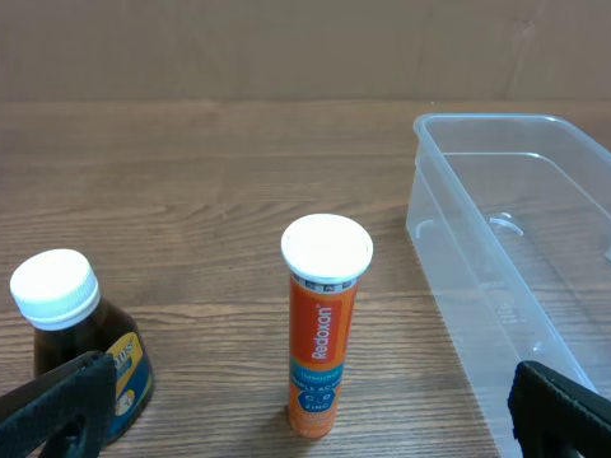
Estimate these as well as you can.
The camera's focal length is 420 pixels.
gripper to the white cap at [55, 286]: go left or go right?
left

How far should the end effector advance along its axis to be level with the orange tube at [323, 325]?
about 53 millimetres

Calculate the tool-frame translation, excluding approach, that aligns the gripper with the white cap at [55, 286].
103 millimetres left; 21 millimetres down

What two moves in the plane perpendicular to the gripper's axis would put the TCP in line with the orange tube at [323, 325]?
5 millimetres right; 28 millimetres down

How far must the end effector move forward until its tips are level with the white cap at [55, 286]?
about 67 millimetres

